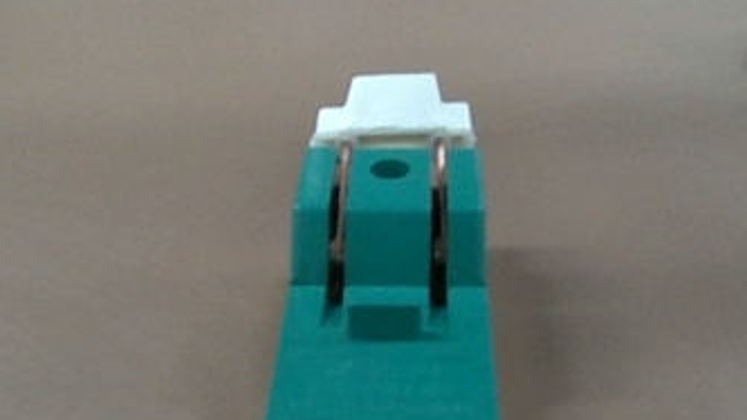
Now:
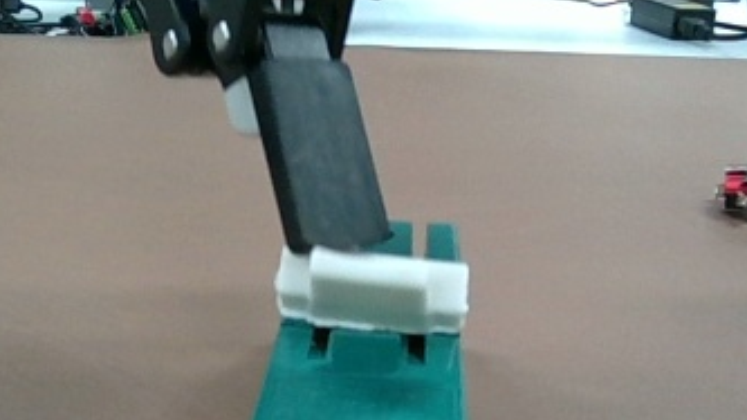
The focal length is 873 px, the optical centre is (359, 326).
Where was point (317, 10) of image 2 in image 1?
moved
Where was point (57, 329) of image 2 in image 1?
[55, 267]
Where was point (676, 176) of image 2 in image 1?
[717, 21]
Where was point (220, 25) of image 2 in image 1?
moved
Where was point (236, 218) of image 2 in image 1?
[237, 110]
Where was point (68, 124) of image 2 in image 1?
out of view
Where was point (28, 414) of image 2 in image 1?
[33, 377]
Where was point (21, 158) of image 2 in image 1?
[0, 46]
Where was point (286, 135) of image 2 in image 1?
moved
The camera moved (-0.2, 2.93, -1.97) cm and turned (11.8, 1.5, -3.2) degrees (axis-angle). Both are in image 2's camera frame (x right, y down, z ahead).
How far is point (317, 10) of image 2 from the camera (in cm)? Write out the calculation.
In image 1: it moved, so can't triangulate
Depth by eye ≈ 20.7 cm
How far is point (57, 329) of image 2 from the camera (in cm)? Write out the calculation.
In image 1: (55, 267)
Lens distortion: small
Without the rotation = (55, 267) rotated by (-11.8, -1.5, 3.2) degrees = (26, 430)
Disparity in y = 430 - 329 = 101 px
Pixels from centre = 430 - 326 = 104 px
Depth = (focal length · move down - pixels from centre · move ahead) / disparity = (873 · 2.93 - 104 · (-1.97)) / 101 = (2557.89 - (-204.88)) / 101 = 2762.77 / 101 = 27.4 cm
